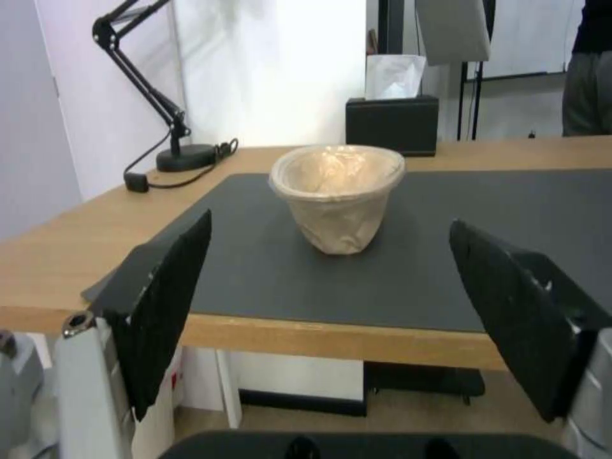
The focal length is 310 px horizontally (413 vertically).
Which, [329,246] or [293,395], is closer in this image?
[329,246]

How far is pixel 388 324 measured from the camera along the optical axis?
0.255m

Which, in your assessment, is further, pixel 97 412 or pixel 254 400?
pixel 254 400

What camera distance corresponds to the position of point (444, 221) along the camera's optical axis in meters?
0.397

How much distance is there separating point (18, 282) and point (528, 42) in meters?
3.162

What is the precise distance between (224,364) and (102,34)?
83.6cm

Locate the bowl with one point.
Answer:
[337, 192]

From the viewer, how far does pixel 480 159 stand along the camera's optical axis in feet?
2.065

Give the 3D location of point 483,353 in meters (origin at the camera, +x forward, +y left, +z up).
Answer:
(0.238, -0.138, -0.071)

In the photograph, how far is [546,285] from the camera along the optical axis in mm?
83

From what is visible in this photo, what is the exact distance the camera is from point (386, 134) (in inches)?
26.92

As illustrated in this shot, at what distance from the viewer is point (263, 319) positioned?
277 mm

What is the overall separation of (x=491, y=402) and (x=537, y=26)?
233.3cm

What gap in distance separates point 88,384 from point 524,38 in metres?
3.179

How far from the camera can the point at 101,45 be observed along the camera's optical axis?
0.698m

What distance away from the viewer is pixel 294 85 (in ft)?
2.787

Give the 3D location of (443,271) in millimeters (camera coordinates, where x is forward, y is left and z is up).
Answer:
(307, -137, -30)

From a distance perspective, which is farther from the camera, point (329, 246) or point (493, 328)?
point (329, 246)
